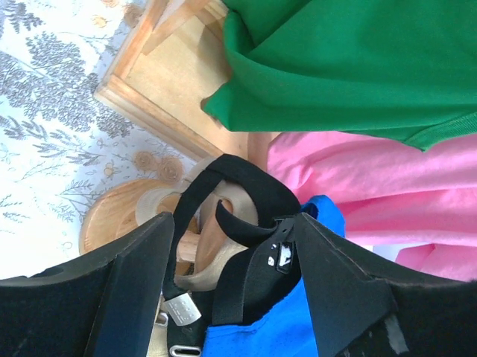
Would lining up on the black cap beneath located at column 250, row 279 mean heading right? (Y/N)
Y
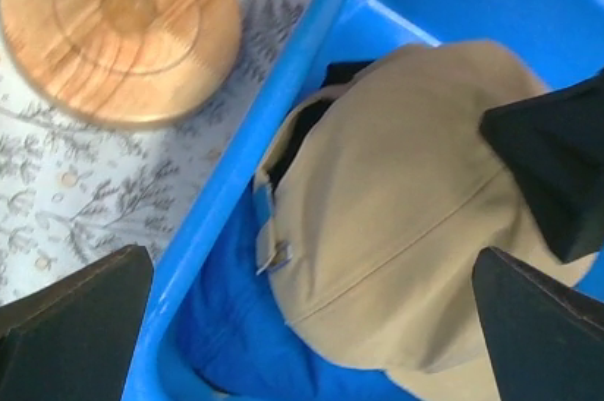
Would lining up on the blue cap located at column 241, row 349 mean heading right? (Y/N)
N
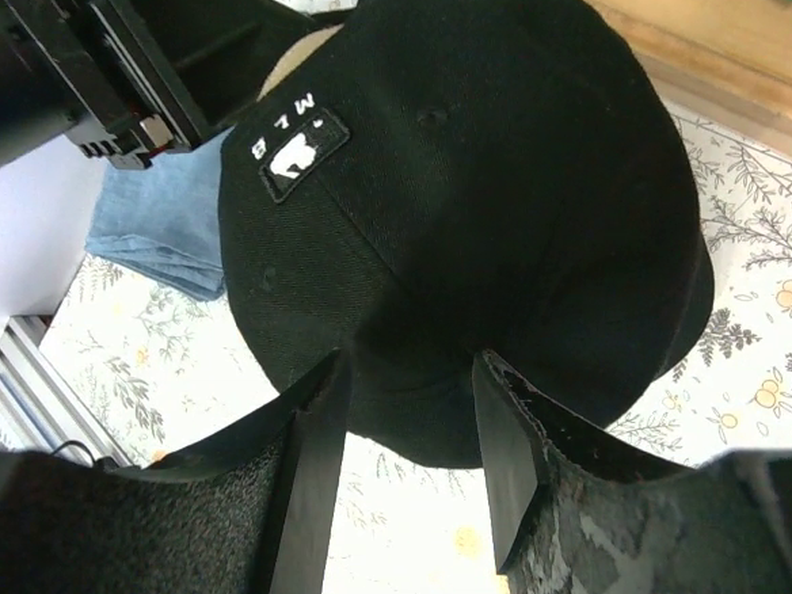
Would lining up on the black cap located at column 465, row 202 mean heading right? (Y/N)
Y
